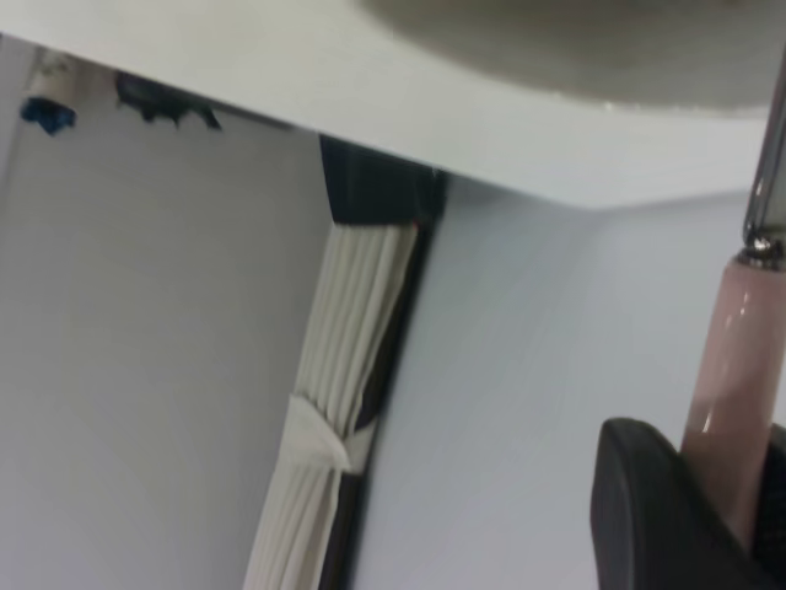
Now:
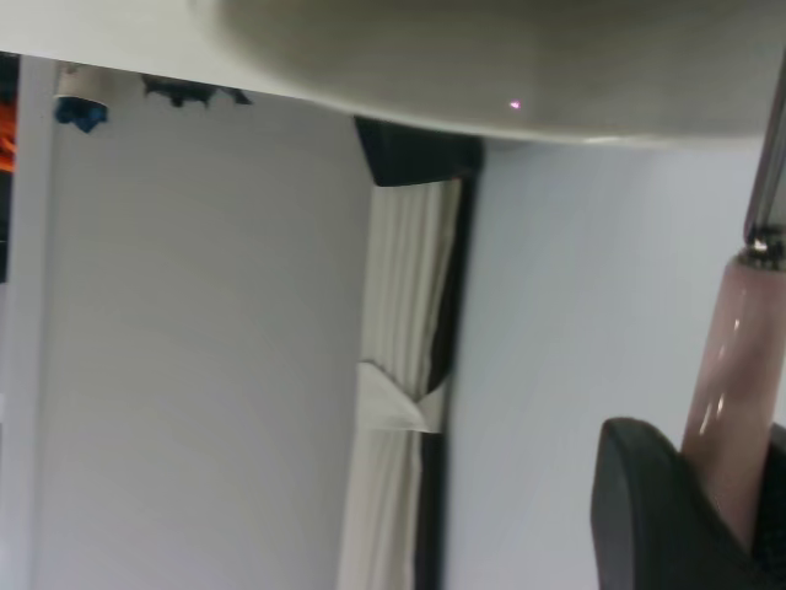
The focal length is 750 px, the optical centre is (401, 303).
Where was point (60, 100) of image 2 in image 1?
[29, 99]
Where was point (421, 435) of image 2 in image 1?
[342, 475]
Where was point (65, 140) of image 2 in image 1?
[27, 139]
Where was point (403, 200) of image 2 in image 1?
[359, 241]
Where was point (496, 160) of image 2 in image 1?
[454, 213]
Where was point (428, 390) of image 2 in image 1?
[356, 428]
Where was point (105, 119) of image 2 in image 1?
[71, 125]
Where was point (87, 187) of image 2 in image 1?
[43, 187]
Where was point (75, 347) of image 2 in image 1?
[2, 345]
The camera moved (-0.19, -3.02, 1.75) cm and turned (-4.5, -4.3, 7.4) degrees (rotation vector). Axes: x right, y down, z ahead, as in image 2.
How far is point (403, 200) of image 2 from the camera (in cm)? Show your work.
Same point in image 1: (359, 241)
Lens distortion: small
Without the rotation = (359, 241) rotated by (4.5, 4.3, -7.4) degrees = (404, 184)
Disparity in y = 184 - 200 = -16 px
Pixels from centre = 184 - 303 = -119 px
Depth = (focal length * move down - pixels from centre * move ahead) / disparity = (750 * (-3.02) - (-119) * 1.75) / (-16) = (-2265 - (-208.25)) / (-16) = -2056.75 / (-16) = 128.5 cm
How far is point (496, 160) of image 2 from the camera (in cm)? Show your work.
Same point in image 1: (454, 213)
Lens distortion: small
Without the rotation = (454, 213) rotated by (4.5, 4.3, -7.4) degrees = (496, 142)
Disparity in y = 142 - 160 = -18 px
Pixels from centre = 142 - 303 = -161 px
Depth = (focal length * move down - pixels from centre * move ahead) / disparity = (750 * (-3.02) - (-161) * 1.75) / (-18) = (-2265 - (-281.75)) / (-18) = -1983.25 / (-18) = 110.2 cm
